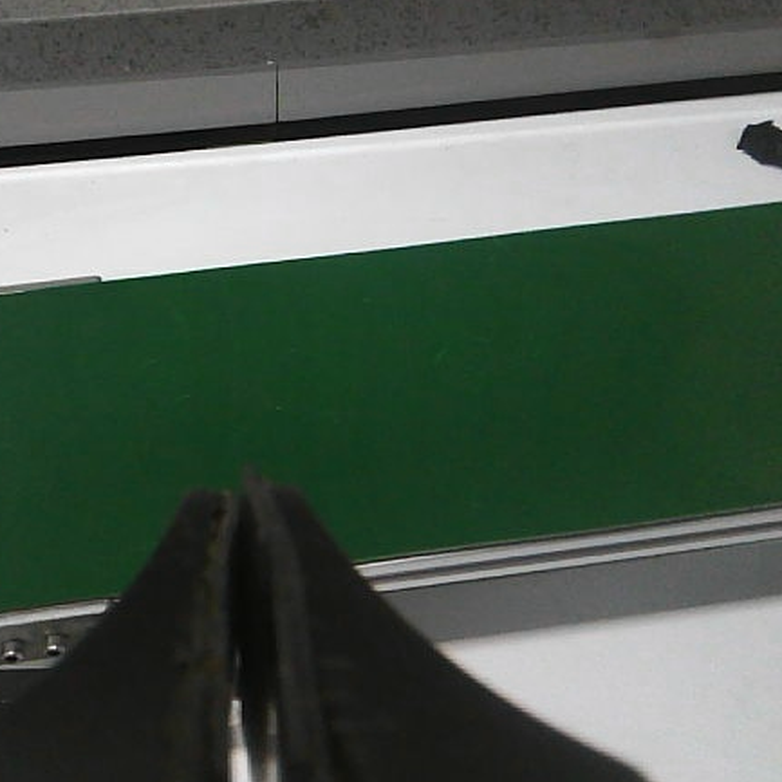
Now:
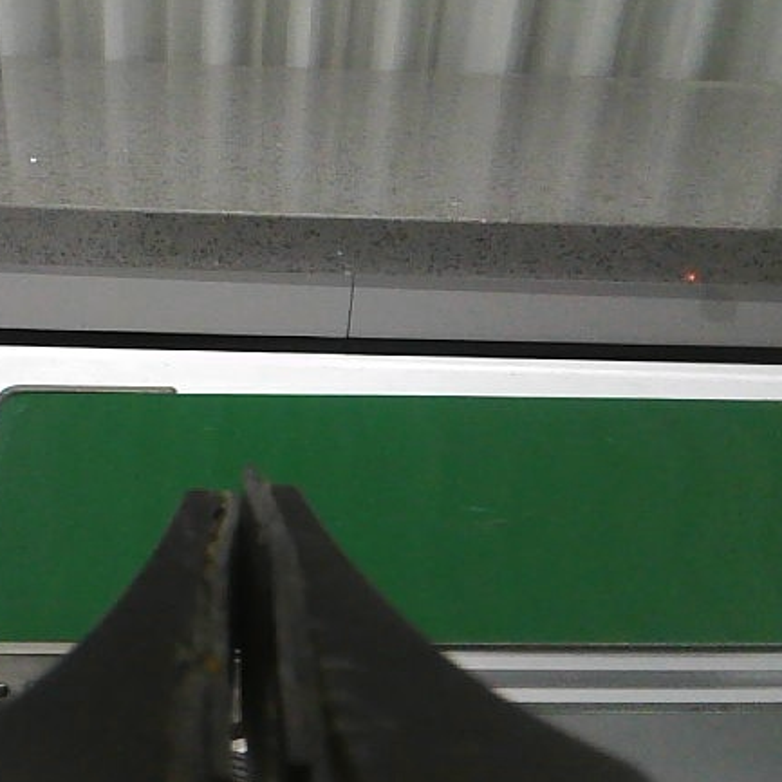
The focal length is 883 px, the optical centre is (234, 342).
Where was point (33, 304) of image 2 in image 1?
out of view
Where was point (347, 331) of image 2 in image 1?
[276, 116]
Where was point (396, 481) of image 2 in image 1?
[320, 370]
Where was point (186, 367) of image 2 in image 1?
[114, 182]
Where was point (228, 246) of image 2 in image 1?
[137, 48]
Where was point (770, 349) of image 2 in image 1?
[709, 83]
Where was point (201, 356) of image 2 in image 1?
[127, 165]
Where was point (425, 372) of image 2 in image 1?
[357, 158]
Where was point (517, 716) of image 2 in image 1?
on the gripper
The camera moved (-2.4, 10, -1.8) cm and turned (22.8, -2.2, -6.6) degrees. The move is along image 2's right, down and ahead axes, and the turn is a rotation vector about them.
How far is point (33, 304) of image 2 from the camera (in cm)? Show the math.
Same point in image 1: out of view, so can't triangulate
Depth by eye ~ 59.1 cm
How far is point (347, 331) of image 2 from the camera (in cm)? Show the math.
Same point in image 1: (276, 116)
Lens distortion: small
With the camera's turn undone = (276, 116) rotated by (-22.8, 2.2, 6.6) degrees = (314, 480)
Disparity in y = 480 - 331 = 149 px
Pixels from centre = 480 - 342 = 138 px
Depth = (focal length * move down - pixels from centre * move ahead) / disparity = (883 * 10 - 138 * (-1.8)) / 149 = (8830 - (-248.4)) / 149 = 9078.4 / 149 = 60.9 cm
